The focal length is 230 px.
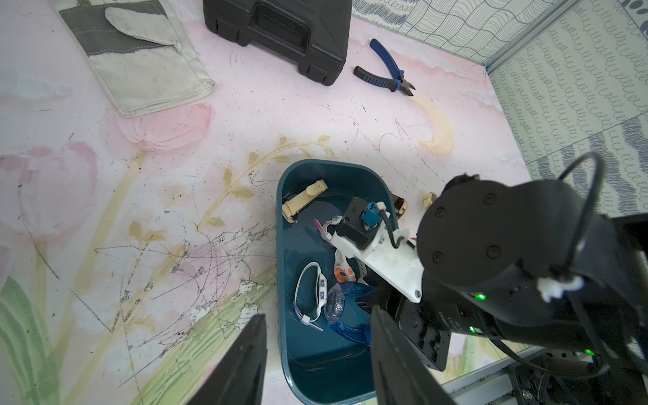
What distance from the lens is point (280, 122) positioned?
368 millimetres

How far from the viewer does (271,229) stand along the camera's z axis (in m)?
0.309

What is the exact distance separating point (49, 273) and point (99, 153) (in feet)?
0.404

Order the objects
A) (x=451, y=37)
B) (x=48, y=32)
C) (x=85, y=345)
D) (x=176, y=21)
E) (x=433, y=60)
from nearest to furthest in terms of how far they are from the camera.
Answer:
(x=85, y=345), (x=48, y=32), (x=176, y=21), (x=433, y=60), (x=451, y=37)

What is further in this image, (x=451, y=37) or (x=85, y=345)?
(x=451, y=37)

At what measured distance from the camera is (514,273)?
0.340ft

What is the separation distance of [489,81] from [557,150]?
26.8cm

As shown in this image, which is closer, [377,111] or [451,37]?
[377,111]

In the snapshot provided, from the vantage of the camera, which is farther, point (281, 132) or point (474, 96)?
point (474, 96)

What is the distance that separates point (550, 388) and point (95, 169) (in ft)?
2.373

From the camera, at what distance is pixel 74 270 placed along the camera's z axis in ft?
0.722

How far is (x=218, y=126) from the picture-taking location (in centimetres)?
32.4

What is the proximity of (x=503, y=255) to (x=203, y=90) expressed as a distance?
1.242ft

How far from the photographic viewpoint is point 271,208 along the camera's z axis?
318mm

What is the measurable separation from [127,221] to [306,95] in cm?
31.3

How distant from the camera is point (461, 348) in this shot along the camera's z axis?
37.5 centimetres

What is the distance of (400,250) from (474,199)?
0.301 ft

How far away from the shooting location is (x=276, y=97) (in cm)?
37.9

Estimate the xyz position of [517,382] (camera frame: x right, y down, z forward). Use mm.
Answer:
(311, 272, 385)

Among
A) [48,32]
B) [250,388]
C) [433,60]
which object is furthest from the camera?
[433,60]

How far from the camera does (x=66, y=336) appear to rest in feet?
0.675

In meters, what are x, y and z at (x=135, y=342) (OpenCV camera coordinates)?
(-0.183, 0.127, 0.223)

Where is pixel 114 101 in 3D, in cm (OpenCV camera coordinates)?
(-25.5, -11.4, 27.0)
